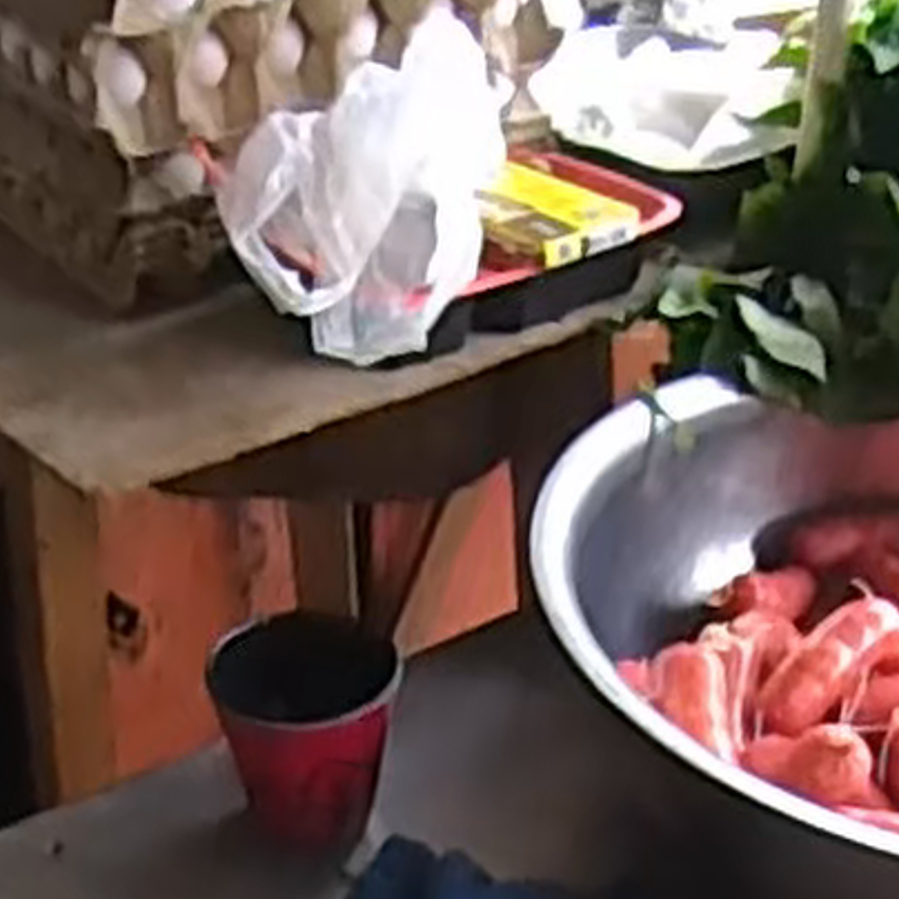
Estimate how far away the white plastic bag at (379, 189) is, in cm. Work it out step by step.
Endpoints: (244, 270), (507, 99)
Actual size ≈ 15.3 cm
Apparent size = sqrt((507 - 244)^2 + (270 - 99)^2) = 314 px
Focal length ≈ 1610 px
Depth = focal length * actual size / apparent size = 1610 * 15.3 / 314 = 78.4 cm
